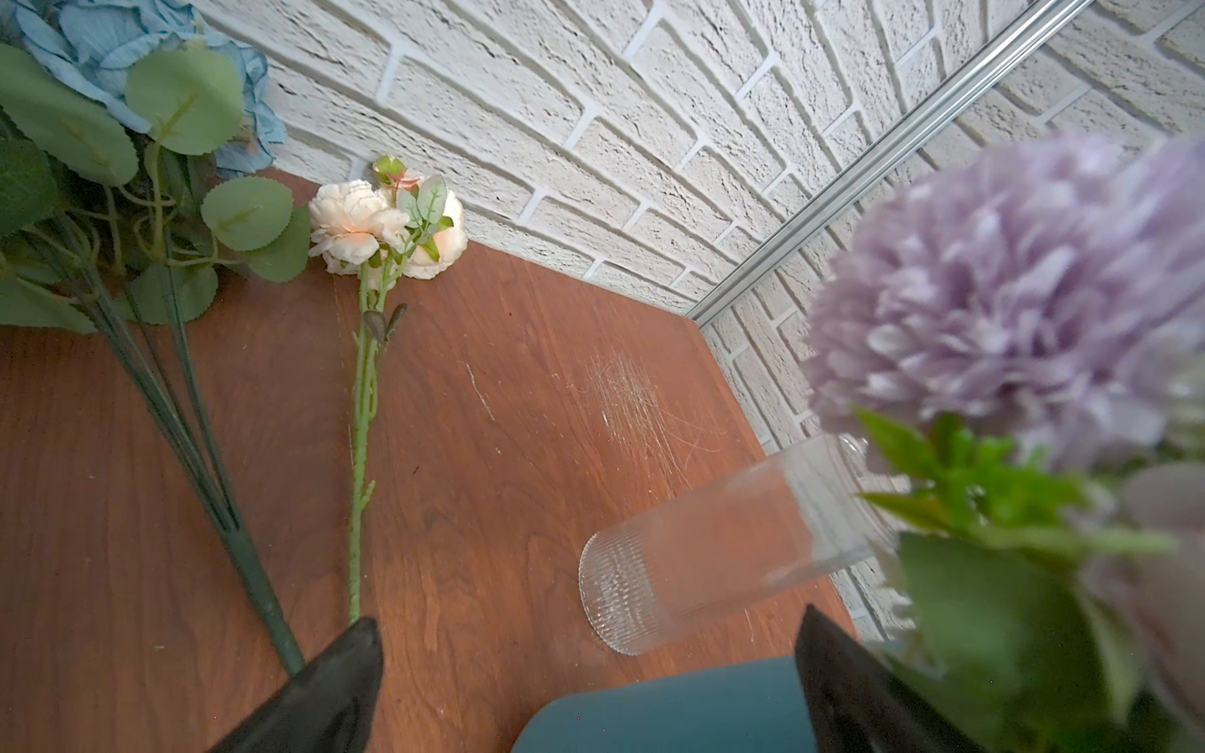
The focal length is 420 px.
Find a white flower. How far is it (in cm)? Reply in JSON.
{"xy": [353, 215], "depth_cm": 29.1}
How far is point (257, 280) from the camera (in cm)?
27.3
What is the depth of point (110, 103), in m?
0.172
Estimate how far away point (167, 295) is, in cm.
20.0
